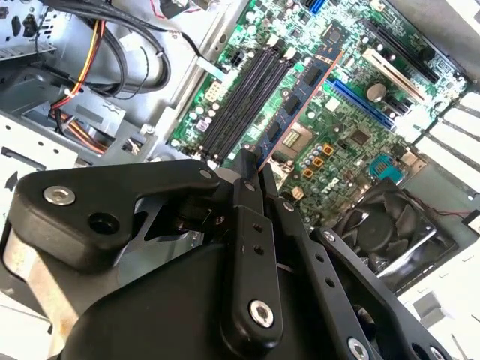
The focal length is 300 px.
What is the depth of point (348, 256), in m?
0.108
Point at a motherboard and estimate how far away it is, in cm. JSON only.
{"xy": [298, 52], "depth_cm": 30.1}
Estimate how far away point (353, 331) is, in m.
0.068
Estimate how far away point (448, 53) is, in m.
0.297
